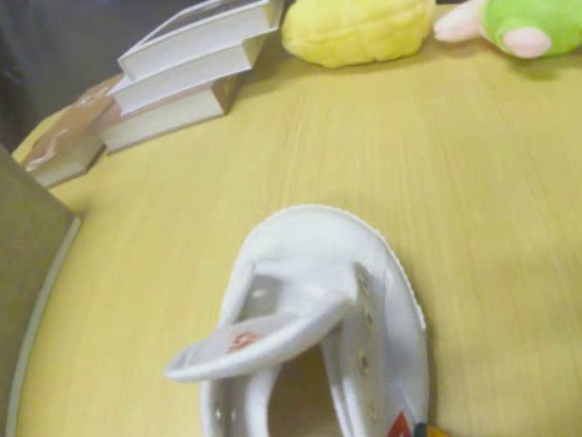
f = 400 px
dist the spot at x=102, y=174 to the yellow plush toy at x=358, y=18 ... 330 mm.
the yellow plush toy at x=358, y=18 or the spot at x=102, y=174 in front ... The yellow plush toy at x=358, y=18.
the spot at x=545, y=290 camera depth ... 174 mm.
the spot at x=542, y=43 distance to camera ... 280 mm.
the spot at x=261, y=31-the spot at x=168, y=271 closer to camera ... The spot at x=168, y=271.
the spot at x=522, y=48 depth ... 293 mm.
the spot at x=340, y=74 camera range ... 421 mm.
